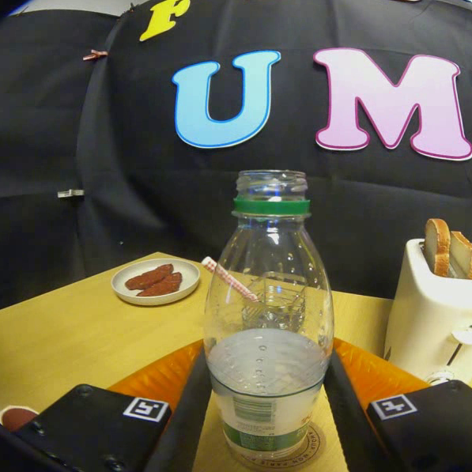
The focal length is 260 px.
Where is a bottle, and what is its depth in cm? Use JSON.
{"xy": [267, 330], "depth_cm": 9.5}
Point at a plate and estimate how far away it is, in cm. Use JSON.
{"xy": [186, 268], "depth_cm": 59.4}
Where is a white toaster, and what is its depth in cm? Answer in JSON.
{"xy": [450, 315], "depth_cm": 16.9}
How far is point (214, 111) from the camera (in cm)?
59.7
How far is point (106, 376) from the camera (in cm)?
24.3
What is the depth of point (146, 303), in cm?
43.7
